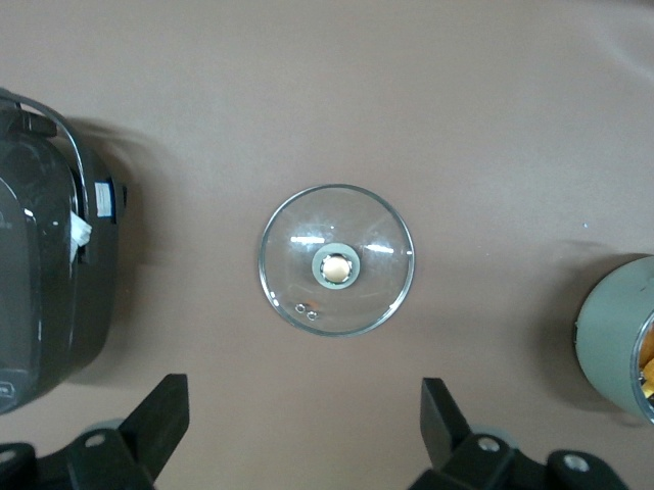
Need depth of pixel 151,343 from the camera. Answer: 0.639 metres
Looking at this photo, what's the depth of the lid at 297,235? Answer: 0.617 metres
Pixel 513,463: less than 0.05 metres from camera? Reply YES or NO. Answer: NO
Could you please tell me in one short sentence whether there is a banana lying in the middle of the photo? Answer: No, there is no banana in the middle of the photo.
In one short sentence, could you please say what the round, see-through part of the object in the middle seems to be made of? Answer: It seems to be made of clear glass.
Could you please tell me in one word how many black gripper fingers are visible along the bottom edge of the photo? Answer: Two
